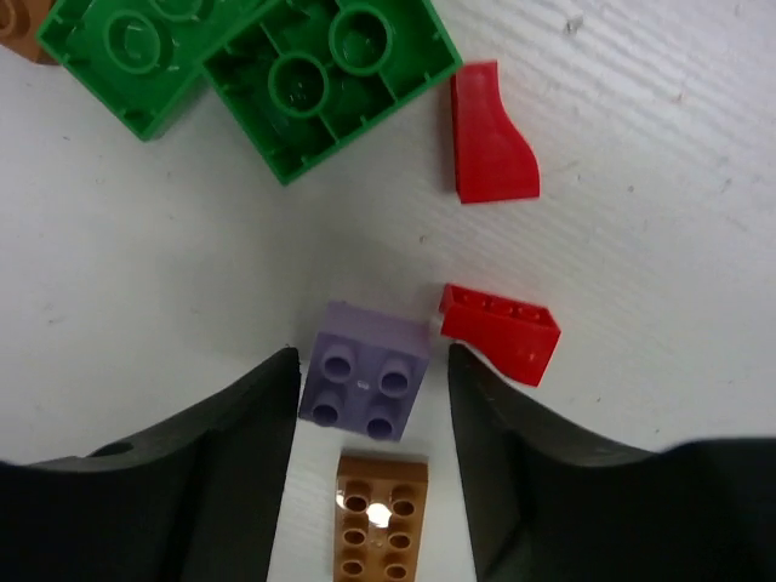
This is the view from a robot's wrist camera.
Suppose the light purple lego located at (x=370, y=358) is moved to where the red lego located at (x=518, y=334) now sits. Which way does it go in the image, right or left? Right
Drag the red lego located at (x=518, y=334) horizontally toward the nearest side edge of the frame. Which of its sides is at the back, left or right? Left
